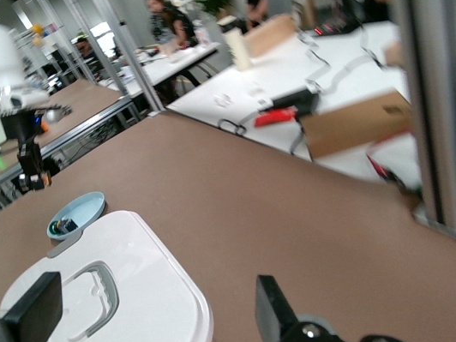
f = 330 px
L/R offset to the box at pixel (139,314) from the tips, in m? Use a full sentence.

With respect to the gripper tips, the lateral displacement of the box at pixel (139,314) is 0.034 m left.

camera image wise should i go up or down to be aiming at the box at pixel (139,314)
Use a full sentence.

To be aimed dead at the box at pixel (139,314), I should move in my camera view down.

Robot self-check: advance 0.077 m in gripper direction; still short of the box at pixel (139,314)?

Yes.

